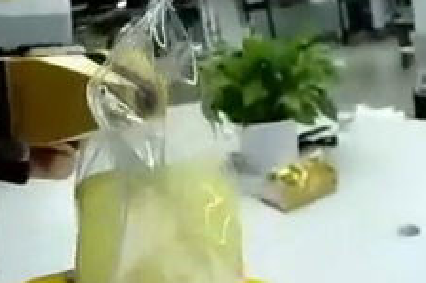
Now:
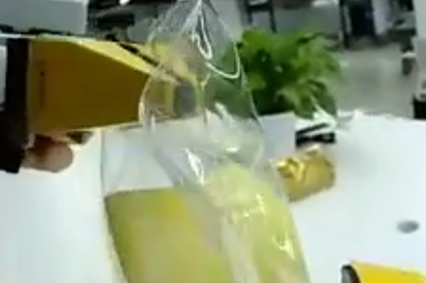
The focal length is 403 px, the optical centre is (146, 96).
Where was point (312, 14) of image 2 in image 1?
[310, 10]
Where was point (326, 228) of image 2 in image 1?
[329, 235]
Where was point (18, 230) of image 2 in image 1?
[28, 245]
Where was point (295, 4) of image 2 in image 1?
[292, 2]
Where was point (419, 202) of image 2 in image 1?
[419, 205]
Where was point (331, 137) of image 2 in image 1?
[333, 140]
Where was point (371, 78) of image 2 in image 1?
[371, 74]
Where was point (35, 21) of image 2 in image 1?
moved
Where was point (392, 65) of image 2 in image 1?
[391, 59]
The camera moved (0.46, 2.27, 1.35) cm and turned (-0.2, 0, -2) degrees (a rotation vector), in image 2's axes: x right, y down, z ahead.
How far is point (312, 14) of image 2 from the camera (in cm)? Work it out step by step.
Same point in image 1: (310, 10)
Lens distortion: too large to triangulate
Estimated depth ≈ 485.5 cm
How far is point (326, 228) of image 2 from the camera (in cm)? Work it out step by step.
Same point in image 1: (329, 235)
Lens distortion: too large to triangulate
Estimated depth ≈ 55.5 cm
